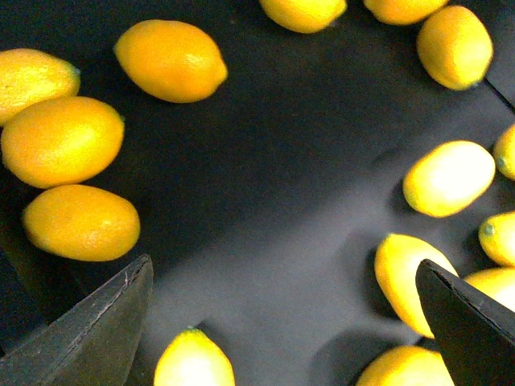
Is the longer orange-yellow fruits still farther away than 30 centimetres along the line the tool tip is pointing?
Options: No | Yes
No
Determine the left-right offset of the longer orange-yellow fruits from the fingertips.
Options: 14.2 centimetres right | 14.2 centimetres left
14.2 centimetres left
